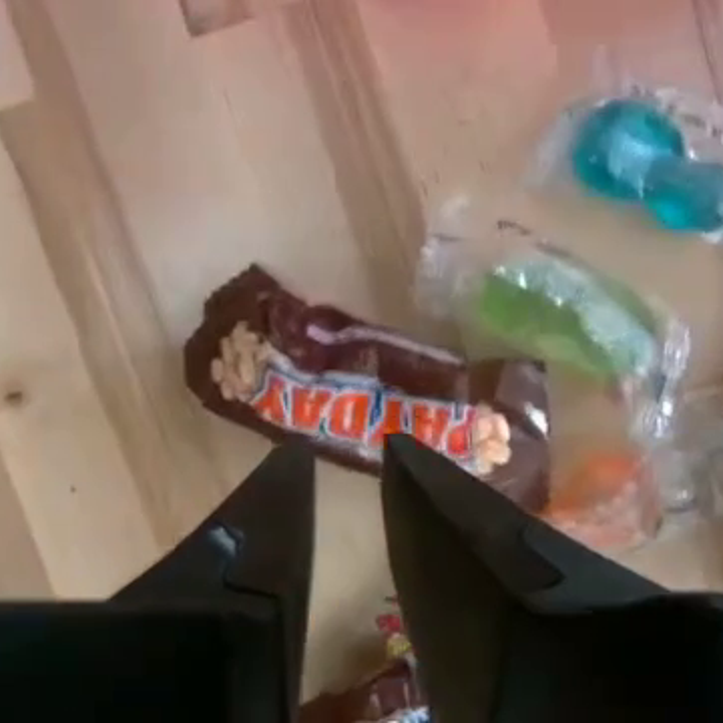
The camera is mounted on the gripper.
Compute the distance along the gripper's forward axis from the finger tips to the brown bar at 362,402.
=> 48 millimeters
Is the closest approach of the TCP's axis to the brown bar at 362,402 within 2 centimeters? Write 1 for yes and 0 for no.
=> 1
